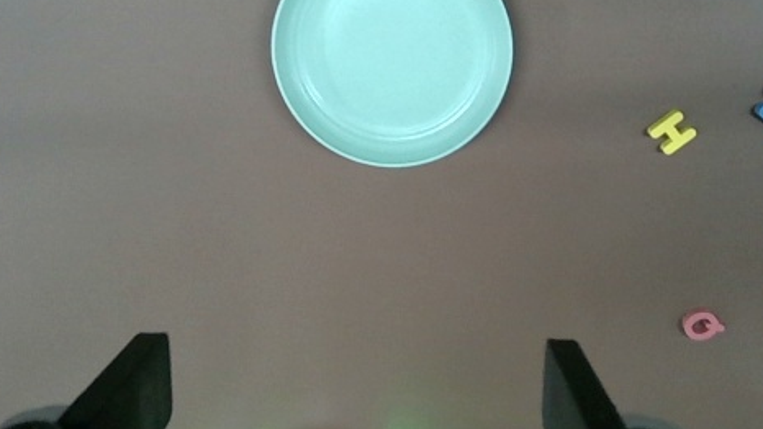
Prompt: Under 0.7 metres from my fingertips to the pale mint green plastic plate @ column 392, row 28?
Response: yes

